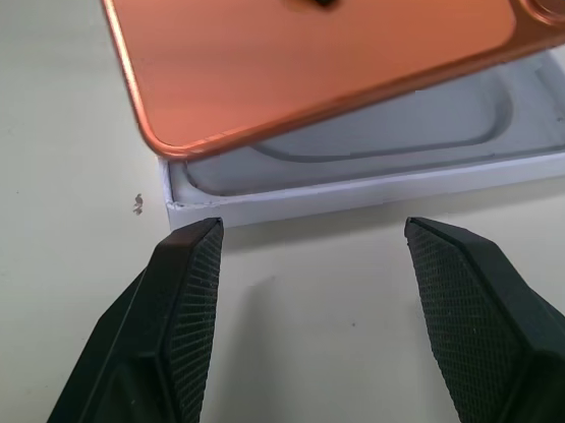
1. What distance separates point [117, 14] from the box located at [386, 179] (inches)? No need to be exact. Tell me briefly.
About 4 in.
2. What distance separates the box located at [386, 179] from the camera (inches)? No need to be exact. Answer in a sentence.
I'd say 6 in.
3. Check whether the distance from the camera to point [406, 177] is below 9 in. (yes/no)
Yes
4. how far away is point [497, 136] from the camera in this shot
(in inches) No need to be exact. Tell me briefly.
Maybe 7 in.
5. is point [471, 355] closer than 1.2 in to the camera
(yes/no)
No
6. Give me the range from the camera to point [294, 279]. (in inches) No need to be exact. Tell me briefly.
5 in.
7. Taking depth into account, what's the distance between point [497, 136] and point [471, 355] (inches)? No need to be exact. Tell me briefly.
Around 5 in.
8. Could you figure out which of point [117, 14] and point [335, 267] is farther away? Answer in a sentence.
I'd go with point [335, 267].
